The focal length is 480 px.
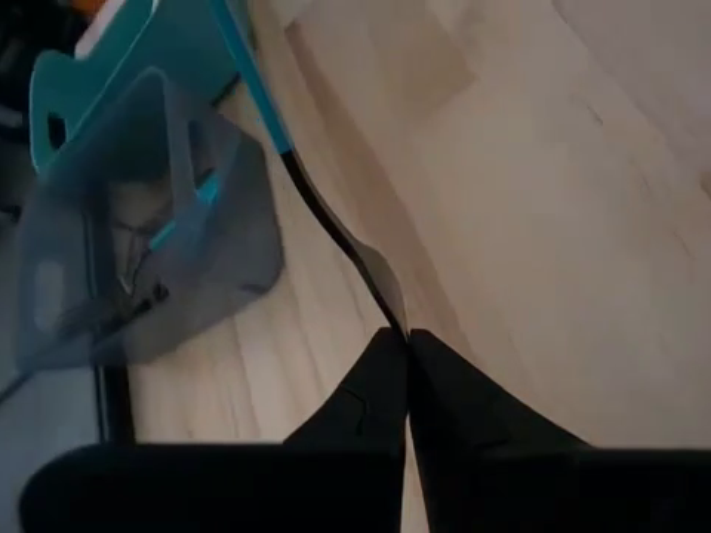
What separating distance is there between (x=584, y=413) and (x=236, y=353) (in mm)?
213

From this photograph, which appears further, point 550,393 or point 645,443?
point 550,393

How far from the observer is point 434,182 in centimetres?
24.8

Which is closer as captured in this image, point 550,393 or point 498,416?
point 498,416

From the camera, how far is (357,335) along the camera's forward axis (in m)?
0.26

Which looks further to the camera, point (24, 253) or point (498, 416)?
point (24, 253)

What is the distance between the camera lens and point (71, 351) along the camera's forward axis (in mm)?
339

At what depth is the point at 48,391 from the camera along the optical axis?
7.577 ft

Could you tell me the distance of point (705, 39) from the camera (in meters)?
0.18

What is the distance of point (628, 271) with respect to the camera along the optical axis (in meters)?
0.18

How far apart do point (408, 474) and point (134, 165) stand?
31.3 cm

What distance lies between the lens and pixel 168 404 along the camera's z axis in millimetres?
349

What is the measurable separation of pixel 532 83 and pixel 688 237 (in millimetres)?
100

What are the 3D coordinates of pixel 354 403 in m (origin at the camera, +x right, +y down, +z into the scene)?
(0.000, 0.020, 0.069)

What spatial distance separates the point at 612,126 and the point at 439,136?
84mm

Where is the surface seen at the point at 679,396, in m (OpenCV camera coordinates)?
(0.116, 0.047, 0.167)

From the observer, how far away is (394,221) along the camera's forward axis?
25.9cm
